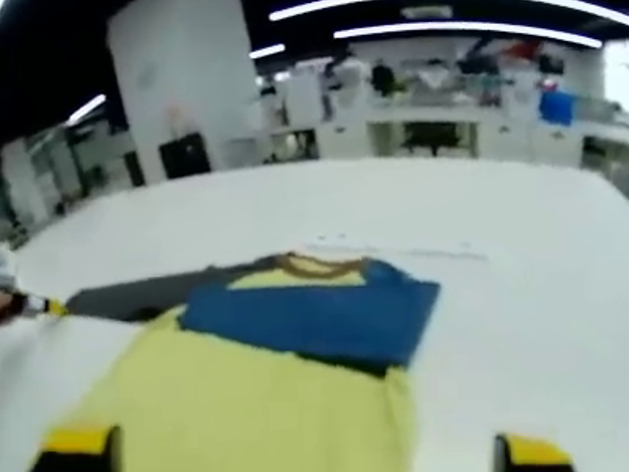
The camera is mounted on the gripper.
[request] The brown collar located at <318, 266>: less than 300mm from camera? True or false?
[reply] false
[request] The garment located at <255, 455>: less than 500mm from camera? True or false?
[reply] true
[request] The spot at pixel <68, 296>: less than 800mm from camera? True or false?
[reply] true
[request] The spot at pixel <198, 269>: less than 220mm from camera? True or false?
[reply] false
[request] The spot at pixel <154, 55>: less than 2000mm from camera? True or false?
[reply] false
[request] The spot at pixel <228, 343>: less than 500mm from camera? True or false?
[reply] true
